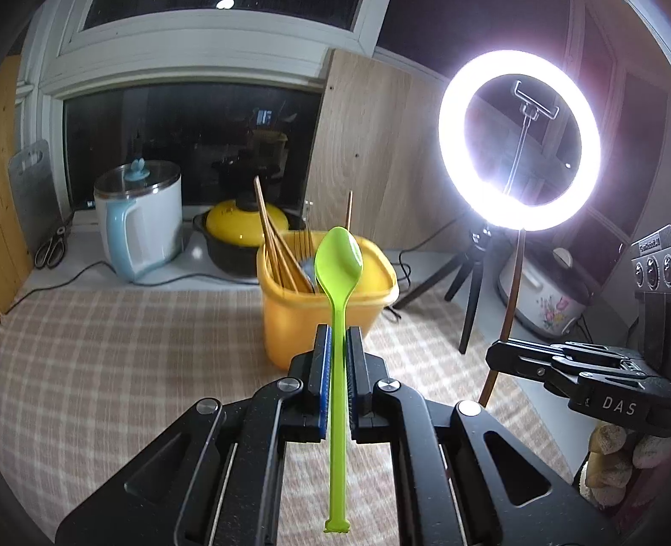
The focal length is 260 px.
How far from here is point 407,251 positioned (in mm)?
647

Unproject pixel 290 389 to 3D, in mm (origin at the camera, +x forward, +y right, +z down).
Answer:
(76, -14, 37)

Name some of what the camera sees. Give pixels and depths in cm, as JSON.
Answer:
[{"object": "tripod", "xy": [519, 151], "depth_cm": 26.2}, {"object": "green plastic spoon", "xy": [338, 271], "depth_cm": 13.1}, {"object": "rice cooker", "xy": [544, 296], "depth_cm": 43.8}, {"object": "yellow utensil bin", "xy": [297, 324], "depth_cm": 24.7}, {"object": "white-blue kettle", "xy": [139, 219], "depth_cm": 30.7}, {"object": "yellow-lidded black pot", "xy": [246, 228], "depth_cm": 38.1}]

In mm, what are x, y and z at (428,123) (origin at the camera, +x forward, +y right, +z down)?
(479, 203, -325)

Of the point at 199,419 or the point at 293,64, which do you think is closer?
the point at 199,419

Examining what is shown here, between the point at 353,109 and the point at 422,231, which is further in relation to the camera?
the point at 422,231

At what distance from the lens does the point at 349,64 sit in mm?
368

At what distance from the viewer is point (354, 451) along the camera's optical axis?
243mm

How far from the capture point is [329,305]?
0.756ft

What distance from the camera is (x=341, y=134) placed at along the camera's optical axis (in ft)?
1.45

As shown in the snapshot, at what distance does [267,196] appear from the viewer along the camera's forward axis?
1.919 feet

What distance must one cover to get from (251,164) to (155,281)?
12.68 inches

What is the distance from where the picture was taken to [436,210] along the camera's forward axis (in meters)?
0.61

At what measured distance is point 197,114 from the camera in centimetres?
40.7

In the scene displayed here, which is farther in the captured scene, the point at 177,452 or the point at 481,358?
the point at 481,358

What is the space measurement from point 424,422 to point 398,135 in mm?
536

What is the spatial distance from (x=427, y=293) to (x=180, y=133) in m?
0.62

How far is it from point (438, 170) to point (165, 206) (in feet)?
1.86
